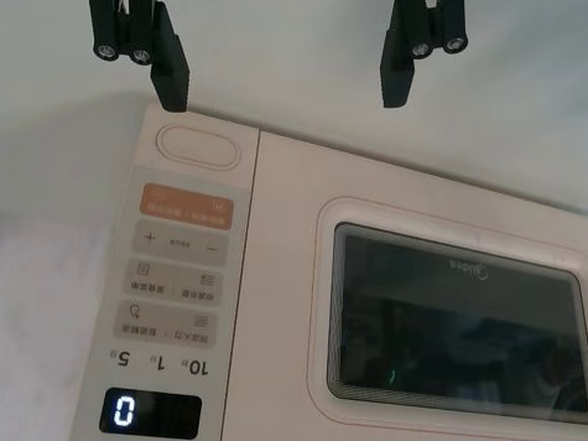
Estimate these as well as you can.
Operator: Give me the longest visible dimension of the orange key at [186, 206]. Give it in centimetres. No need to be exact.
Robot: 6 cm.
